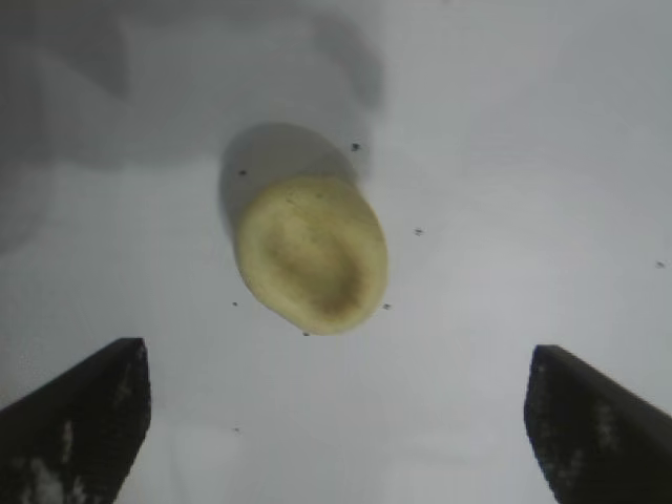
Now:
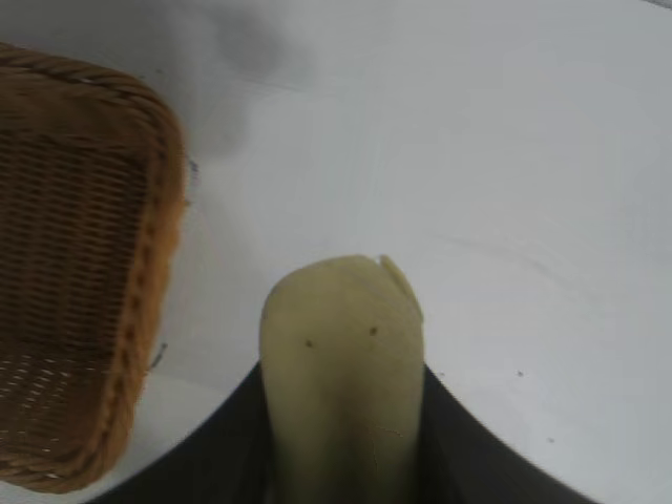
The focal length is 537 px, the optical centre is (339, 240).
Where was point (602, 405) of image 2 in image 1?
[464, 160]
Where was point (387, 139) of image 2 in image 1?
out of view
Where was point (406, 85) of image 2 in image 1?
out of view
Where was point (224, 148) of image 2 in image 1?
out of view
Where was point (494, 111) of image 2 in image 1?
out of view
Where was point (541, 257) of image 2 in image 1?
out of view
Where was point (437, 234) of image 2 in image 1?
out of view
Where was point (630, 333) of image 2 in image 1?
[490, 39]
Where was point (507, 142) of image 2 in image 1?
out of view
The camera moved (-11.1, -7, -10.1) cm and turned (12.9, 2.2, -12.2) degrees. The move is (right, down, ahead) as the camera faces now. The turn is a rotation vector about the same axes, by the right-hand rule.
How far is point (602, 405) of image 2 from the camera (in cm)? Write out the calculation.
In image 1: (464, 160)
Lens distortion: small
Without the rotation = (464, 160) rotated by (-12.9, -2.2, 12.2) degrees = (443, 307)
Shift in x = 443 - 602 = -159 px
Pixels from centre = 443 - 339 = 104 px
Depth = (focal length * move right - pixels from centre * move ahead) / shift = (537 * (-11.1) - 104 * (-10.1)) / (-159) = (-5960.7 - (-1050.4)) / (-159) = -4910.3 / (-159) = 30.9 cm
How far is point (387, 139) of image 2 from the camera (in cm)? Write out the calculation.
In image 1: out of view, so can't triangulate
Depth by eye ~ 31.1 cm
